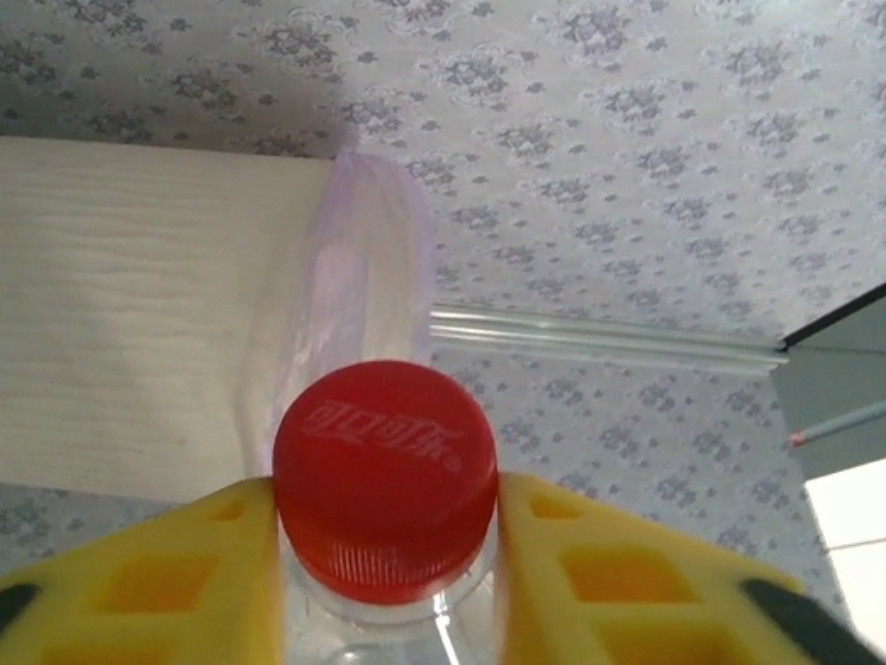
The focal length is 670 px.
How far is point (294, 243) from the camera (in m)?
0.37
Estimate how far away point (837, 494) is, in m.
2.23
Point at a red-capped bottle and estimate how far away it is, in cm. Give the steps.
Position in the image: (386, 455)
Opposite edges: (280, 516), (494, 516)
Size in pixels = 494 − 280 = 214 px
Actual size ≈ 2.7 cm
Depth = focal length × actual size / size in pixels = 670 × 2.7 / 214 = 8.5 cm
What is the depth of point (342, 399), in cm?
9.1
